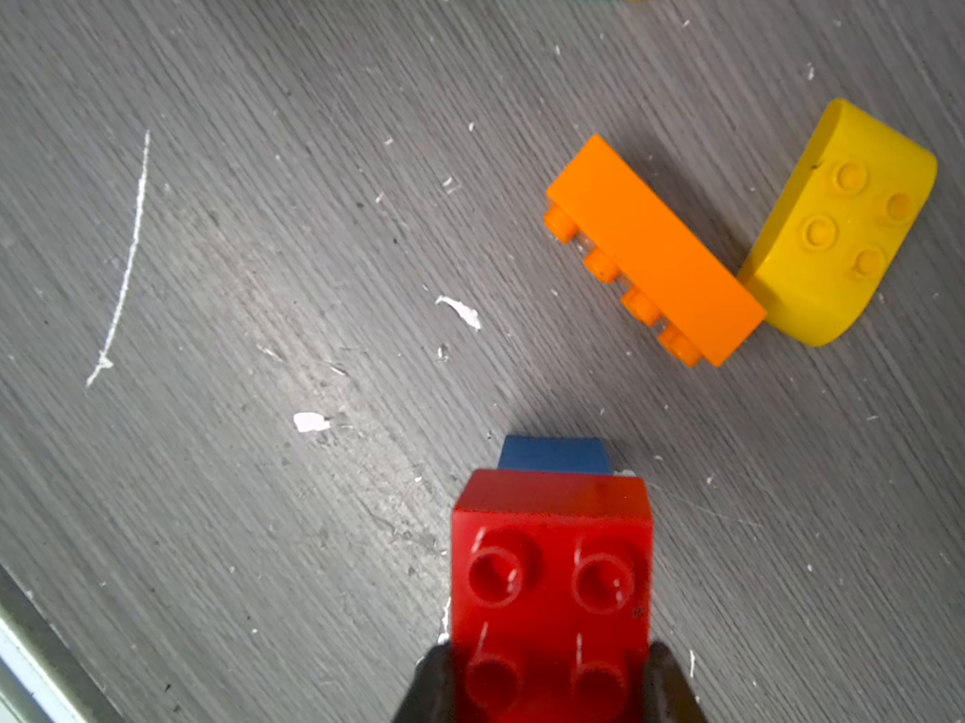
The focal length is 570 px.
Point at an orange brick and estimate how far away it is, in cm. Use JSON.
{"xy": [651, 247], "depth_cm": 14.5}
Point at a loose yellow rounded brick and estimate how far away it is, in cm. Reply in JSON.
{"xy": [840, 225], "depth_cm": 15.5}
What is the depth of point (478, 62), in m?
0.171
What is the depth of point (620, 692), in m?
0.080
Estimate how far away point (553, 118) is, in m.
0.172
